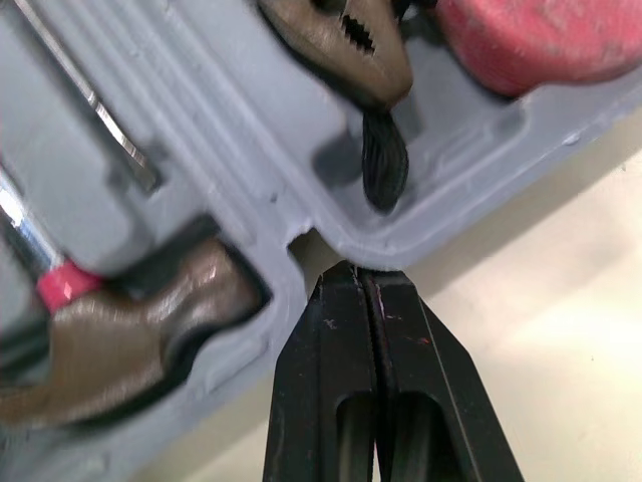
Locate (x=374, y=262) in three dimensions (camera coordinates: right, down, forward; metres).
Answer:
(0.011, 0.004, 0.081)

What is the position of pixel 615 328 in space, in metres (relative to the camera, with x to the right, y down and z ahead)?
(0.072, 0.021, 0.095)

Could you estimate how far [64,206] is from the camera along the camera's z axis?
8.9 cm

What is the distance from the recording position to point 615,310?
9.6cm

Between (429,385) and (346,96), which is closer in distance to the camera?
(429,385)

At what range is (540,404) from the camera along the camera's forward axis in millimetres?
96

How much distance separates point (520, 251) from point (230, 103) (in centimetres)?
7.7

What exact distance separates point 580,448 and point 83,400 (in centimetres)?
11.6

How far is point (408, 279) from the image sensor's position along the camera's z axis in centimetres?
8.9

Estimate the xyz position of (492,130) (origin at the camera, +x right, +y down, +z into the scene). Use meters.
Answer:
(0.038, -0.025, 0.087)

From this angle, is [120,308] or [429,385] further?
[120,308]

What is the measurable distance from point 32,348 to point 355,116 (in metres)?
0.093

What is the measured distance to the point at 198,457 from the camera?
0.100 metres

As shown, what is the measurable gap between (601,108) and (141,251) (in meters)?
0.103

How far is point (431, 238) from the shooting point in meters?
0.079

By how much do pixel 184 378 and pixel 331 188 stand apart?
0.053 meters

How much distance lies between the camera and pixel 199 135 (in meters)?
0.085

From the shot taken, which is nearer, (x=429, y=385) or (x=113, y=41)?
(x=429, y=385)

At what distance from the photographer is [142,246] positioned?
0.090 m

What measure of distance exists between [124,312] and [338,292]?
0.047 meters

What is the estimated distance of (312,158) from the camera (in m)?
0.085
